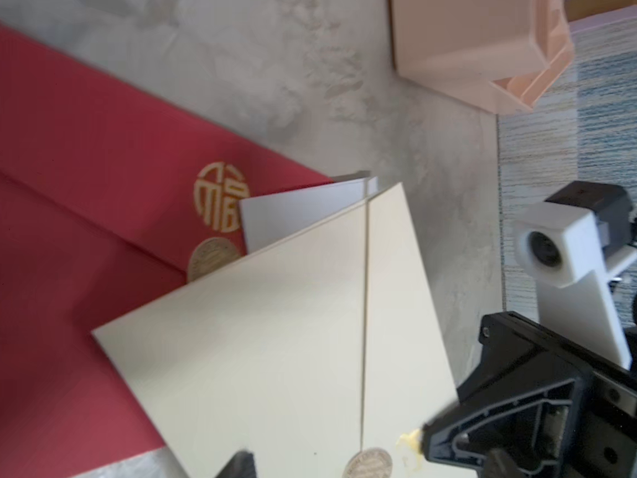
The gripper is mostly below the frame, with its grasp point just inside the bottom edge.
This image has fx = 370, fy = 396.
1. Figure out the distance from the fingertips to the red envelope near <4, 224>.
Approx. 10.8 cm
